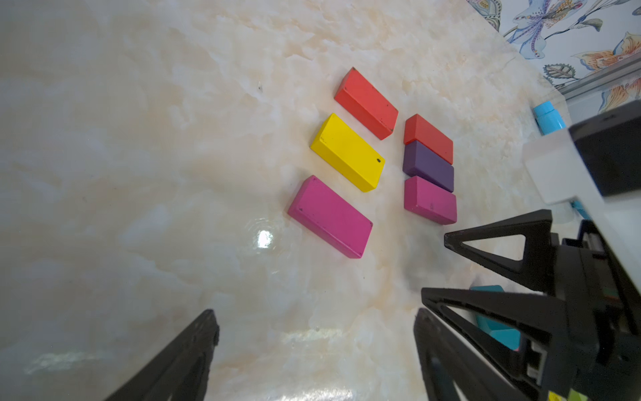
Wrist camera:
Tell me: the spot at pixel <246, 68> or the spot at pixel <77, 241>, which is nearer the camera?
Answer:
The spot at pixel <77, 241> is closer to the camera.
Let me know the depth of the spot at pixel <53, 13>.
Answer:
Its depth is about 11.7 centimeters.
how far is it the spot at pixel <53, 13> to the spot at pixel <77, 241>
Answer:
11.3 centimeters or so.
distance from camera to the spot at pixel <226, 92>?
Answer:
I'd estimate 15.3 centimeters.
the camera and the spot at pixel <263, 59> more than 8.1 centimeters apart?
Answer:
yes
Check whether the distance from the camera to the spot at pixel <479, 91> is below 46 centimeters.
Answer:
yes
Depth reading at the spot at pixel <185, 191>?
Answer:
12.9 centimeters.
